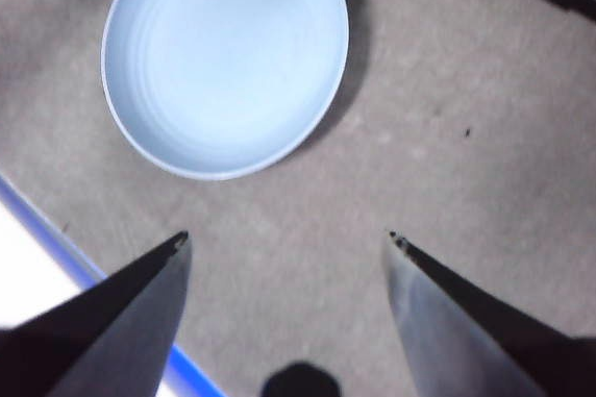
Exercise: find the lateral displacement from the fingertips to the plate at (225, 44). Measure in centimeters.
Roughly 5.5 centimeters to the left.
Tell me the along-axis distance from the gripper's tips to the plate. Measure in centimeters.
About 26.8 centimeters, forward only.
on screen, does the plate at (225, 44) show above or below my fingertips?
The plate at (225, 44) appears above the fingertips in the 2D image.
